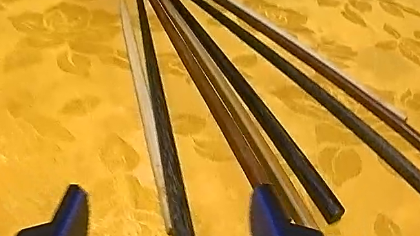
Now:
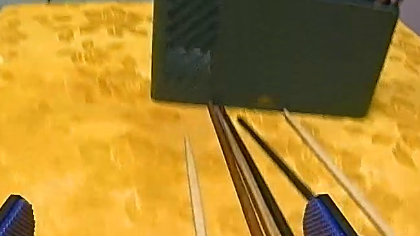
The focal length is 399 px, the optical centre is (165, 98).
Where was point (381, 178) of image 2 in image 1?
[331, 33]
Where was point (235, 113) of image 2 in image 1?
out of view
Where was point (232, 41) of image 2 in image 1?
out of view
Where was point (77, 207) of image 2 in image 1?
[8, 67]
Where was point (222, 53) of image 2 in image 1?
out of view
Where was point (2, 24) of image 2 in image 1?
out of view
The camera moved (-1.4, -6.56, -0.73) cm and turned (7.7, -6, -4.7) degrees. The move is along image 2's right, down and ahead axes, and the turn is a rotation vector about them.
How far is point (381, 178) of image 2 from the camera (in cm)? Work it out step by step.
Match in image 1: (331, 33)
Lens distortion: too large to triangulate
Depth ≈ 28.1 cm
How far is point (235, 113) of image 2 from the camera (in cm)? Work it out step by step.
Match in image 1: out of view, so can't triangulate
Depth ≈ 34.9 cm
